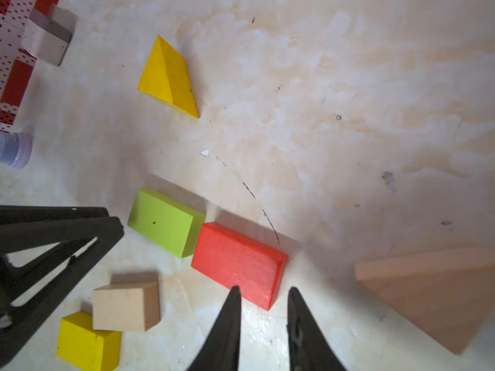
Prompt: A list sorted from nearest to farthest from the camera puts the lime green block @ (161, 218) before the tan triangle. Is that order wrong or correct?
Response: wrong

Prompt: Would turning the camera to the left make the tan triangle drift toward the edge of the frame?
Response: yes

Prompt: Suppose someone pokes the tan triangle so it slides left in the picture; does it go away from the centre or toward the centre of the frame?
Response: toward the centre

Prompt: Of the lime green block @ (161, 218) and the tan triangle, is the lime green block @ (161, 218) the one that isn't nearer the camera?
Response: yes

